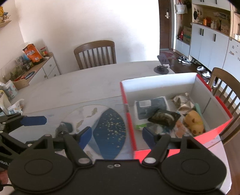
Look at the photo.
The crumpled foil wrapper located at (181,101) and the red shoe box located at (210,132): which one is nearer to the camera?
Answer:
red shoe box
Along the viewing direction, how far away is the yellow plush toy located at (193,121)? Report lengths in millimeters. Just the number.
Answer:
247
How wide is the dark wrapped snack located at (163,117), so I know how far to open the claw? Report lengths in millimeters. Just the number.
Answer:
40
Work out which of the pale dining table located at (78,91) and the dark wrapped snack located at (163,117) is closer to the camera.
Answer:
dark wrapped snack
